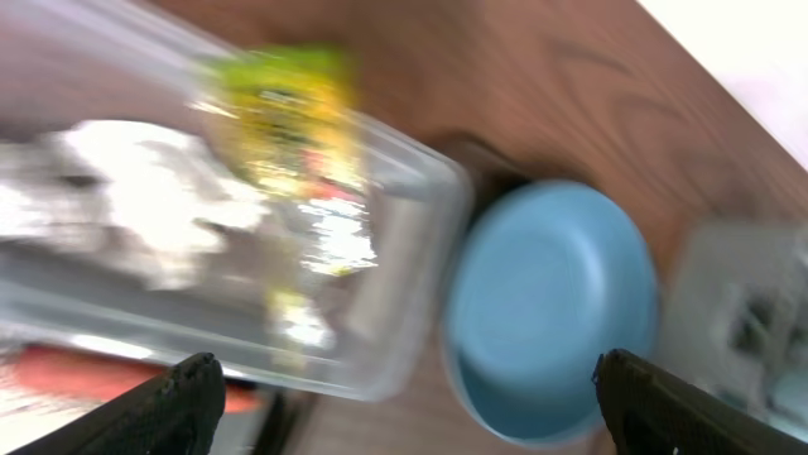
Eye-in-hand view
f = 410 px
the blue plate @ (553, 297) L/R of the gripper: Right
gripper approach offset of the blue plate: 23.4 centimeters
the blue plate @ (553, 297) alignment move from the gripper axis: Right by 13.3 centimeters, down by 14.7 centimeters
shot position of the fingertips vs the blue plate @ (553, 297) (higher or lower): Lower
